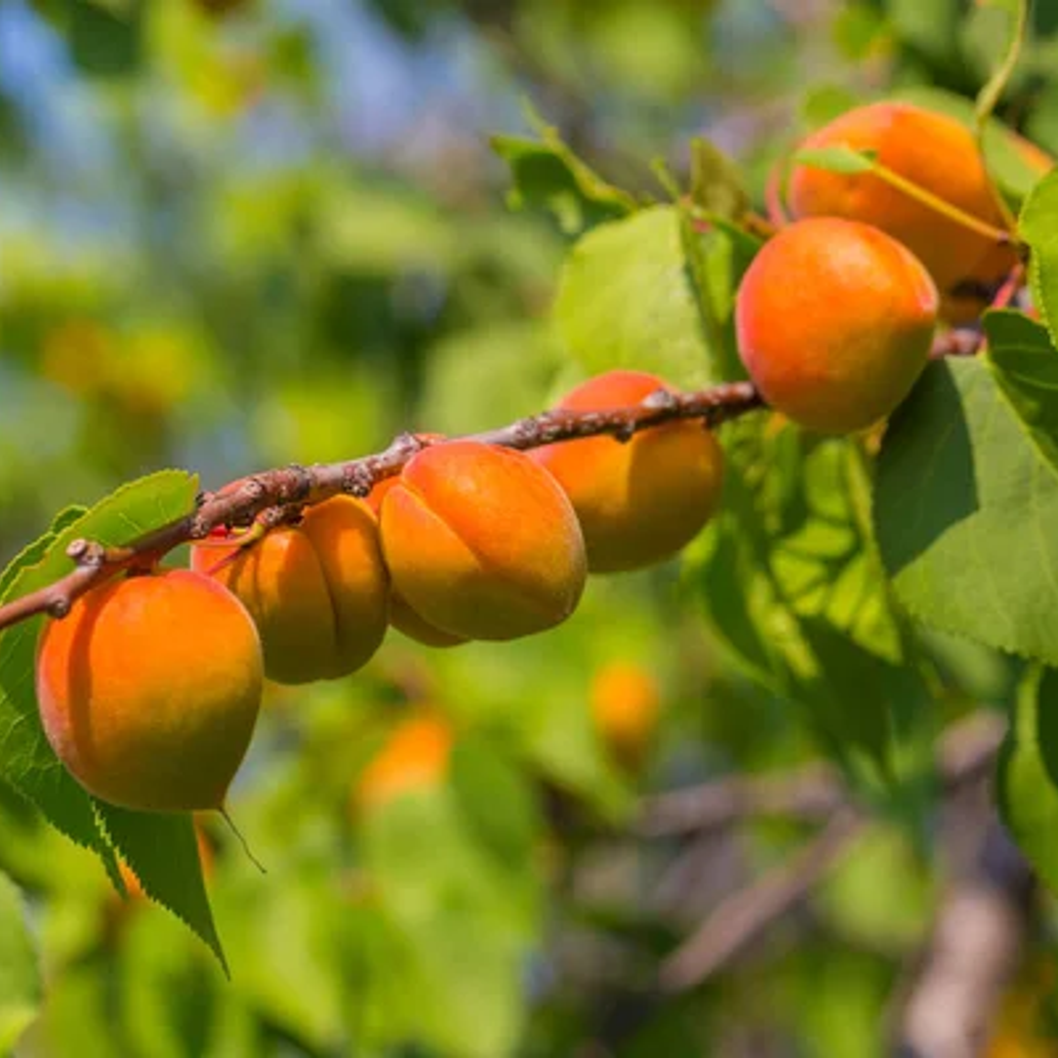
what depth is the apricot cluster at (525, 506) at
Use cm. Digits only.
52.6
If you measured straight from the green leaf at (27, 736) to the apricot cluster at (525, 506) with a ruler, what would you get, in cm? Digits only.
11.1
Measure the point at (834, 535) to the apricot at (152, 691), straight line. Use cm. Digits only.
21.6
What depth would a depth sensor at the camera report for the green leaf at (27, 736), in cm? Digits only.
53.7
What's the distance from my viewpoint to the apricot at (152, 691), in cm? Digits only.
49.0
